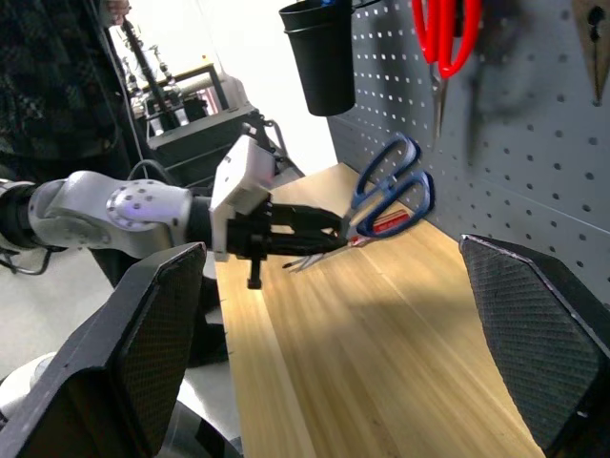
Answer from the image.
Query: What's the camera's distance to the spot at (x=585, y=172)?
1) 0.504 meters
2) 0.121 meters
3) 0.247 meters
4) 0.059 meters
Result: 3
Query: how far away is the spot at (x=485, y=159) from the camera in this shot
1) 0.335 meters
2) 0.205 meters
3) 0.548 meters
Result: 1
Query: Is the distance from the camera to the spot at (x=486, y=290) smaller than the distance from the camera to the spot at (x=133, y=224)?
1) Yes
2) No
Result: 1
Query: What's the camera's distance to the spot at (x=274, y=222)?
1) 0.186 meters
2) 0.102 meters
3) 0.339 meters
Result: 3
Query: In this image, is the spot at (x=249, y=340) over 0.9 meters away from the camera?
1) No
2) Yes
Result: 1
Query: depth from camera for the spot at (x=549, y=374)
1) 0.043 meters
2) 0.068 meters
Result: 2
